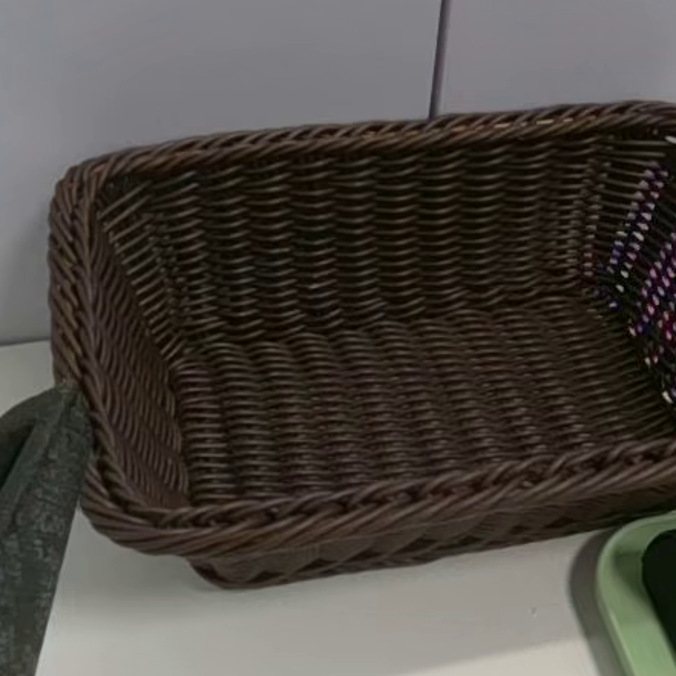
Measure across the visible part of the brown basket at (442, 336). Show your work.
Actual span ≈ 18.7 cm
Edges: (430, 120), (491, 545)
Apparent span = sqrt((491 - 430)^2 + (545 - 120)^2) = 429 px
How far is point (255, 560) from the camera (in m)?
0.390
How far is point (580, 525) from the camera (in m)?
0.424
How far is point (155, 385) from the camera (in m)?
0.435
